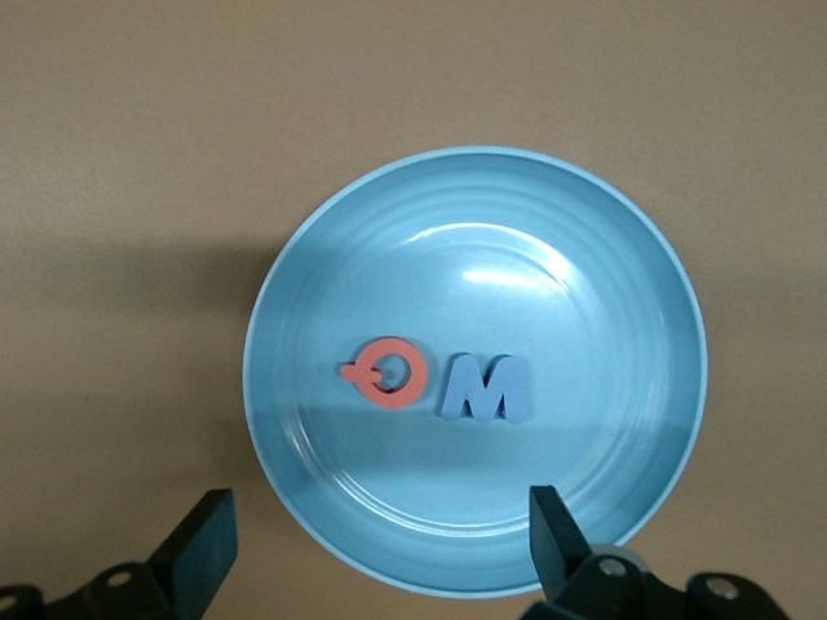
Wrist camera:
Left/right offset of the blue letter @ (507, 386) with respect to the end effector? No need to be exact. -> 0.05 metres right
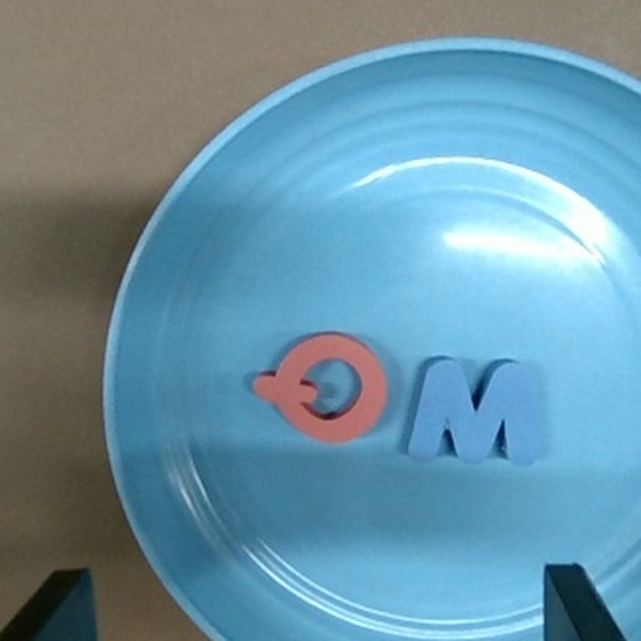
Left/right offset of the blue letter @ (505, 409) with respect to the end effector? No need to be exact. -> 0.05 metres right
